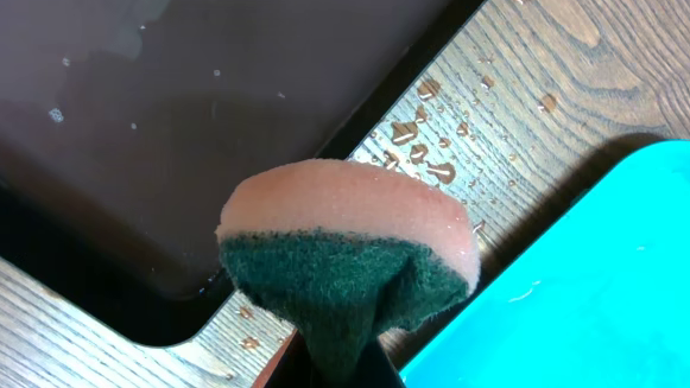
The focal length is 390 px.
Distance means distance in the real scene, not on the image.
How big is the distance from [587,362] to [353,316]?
0.846ft

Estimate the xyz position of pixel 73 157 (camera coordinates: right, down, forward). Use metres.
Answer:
(-0.136, -0.018, 0.188)

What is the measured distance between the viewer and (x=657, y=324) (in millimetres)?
253

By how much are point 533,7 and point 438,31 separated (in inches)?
2.28

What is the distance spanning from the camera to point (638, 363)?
25.8 centimetres

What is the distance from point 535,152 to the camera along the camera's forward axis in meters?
0.222

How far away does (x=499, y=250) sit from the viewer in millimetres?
231

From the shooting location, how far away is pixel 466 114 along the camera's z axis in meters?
0.213

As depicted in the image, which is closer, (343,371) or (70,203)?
(343,371)

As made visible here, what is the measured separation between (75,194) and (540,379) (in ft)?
0.977

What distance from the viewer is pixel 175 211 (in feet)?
0.658

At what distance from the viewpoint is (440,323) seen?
23.2 cm

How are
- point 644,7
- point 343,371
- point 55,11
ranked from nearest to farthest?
point 343,371
point 55,11
point 644,7

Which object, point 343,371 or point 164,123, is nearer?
point 343,371

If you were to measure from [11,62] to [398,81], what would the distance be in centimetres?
18.4

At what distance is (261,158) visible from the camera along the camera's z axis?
0.201 meters

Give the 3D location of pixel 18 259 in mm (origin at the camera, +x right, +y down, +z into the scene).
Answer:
(-142, 28, 161)

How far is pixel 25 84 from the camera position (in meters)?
0.179

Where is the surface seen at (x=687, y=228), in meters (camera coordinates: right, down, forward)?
(0.211, 0.021, 0.241)

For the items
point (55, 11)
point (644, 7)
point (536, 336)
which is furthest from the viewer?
point (536, 336)

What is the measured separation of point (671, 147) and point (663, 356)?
0.474ft

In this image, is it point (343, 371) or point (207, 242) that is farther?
point (207, 242)

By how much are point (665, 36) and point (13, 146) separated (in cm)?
34.7
